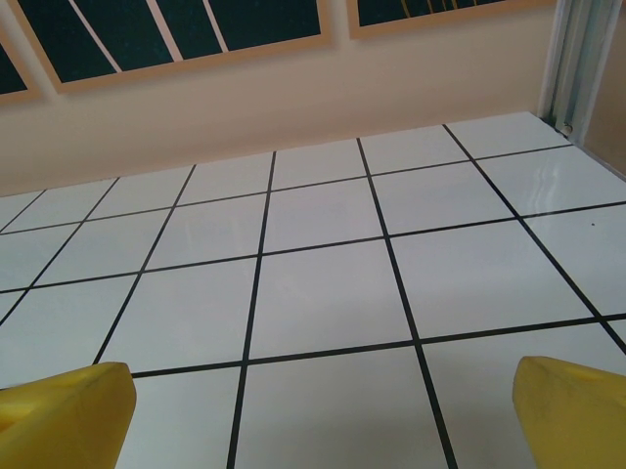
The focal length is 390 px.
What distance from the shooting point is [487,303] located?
0.759 feet

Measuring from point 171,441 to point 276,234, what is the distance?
0.173 meters

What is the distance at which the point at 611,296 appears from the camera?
221 millimetres

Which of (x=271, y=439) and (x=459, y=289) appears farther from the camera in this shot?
(x=459, y=289)

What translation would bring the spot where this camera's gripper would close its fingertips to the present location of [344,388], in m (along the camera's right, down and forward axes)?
(0.015, 0.044, 0.109)

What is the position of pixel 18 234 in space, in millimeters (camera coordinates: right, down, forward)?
(-311, -4, 403)

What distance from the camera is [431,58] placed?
435 mm

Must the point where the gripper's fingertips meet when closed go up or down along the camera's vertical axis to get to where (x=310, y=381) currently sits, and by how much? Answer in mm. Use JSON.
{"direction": "down", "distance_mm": 43}

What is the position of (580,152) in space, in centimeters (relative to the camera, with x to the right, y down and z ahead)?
(24.5, -7.8, 35.0)

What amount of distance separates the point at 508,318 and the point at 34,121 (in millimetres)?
553

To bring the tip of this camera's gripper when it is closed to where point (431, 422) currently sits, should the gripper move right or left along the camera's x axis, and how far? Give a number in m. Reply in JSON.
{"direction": "right", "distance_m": 0.054}

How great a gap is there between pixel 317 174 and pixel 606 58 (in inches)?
12.62

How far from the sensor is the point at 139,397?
219mm

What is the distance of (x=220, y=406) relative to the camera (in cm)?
20.5

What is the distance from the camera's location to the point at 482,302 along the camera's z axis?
9.16 inches

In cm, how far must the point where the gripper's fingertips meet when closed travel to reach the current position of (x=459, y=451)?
11.5

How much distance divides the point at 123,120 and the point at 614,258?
505 millimetres

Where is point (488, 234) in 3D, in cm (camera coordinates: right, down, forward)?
(12.8, -0.3, 28.1)

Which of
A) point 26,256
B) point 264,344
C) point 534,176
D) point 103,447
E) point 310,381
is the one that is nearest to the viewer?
point 103,447

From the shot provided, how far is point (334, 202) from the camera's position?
35.0 centimetres

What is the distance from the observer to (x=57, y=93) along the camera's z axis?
454mm

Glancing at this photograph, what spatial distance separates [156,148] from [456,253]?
0.389 metres

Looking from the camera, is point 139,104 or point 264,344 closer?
point 264,344

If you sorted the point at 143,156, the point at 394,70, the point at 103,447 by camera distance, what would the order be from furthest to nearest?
the point at 143,156
the point at 394,70
the point at 103,447

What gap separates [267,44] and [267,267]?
27.4cm

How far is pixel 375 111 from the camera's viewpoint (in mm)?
465
